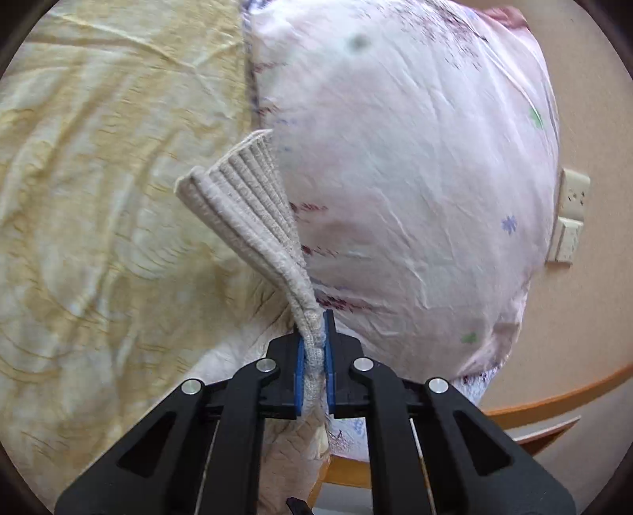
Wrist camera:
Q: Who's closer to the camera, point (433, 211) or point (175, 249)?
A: point (175, 249)
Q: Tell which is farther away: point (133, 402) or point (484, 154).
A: point (484, 154)
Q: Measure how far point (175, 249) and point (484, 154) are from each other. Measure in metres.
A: ~0.214 metres
